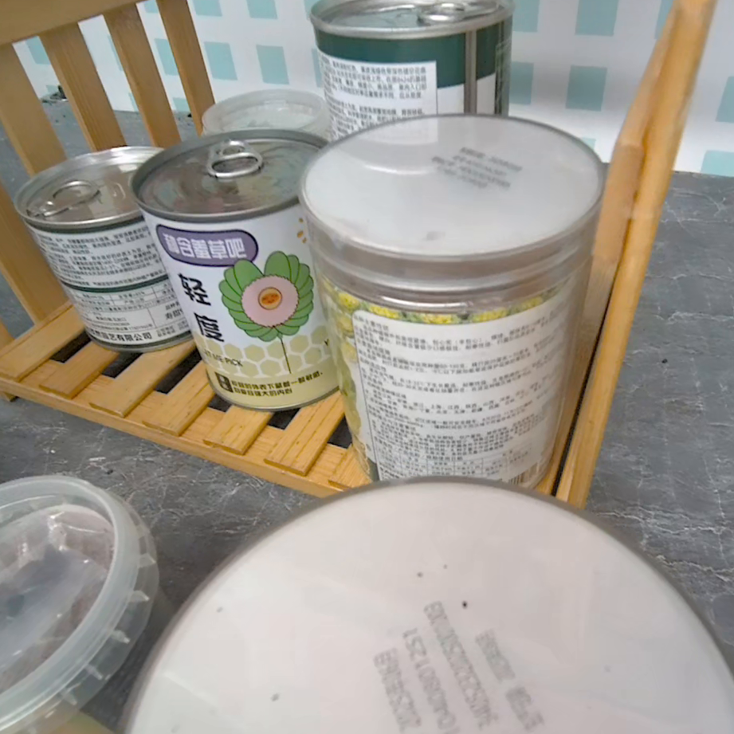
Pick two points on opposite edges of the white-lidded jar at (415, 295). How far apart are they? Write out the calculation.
Actual span ≈ 7.3 cm
Edges: (321, 292), (580, 303)
Apparent span = √((580 − 321)² + (303 − 292)²) = 259 px
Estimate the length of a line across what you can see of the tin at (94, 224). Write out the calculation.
Actual span ≈ 9.3 cm
Edges: (83, 155), (115, 350)
Apparent span = √((115 − 83)² + (350 − 155)²) = 198 px
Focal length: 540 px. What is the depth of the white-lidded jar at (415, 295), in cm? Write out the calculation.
Depth = focal length × actual span / apparent span = 540 × 7.3 / 259 = 15.2 cm
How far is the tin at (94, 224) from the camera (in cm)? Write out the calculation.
Depth = focal length × actual span / apparent span = 540 × 9.3 / 198 = 25.4 cm
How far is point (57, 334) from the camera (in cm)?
28.0
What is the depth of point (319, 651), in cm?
7.5
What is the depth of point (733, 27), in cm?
40.0
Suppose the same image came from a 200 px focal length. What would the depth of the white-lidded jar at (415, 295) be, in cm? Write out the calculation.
Depth = focal length × actual span / apparent span = 200 × 7.3 / 259 = 5.6 cm
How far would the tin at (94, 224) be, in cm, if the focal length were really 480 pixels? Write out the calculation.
Depth = focal length × actual span / apparent span = 480 × 9.3 / 198 = 22.5 cm
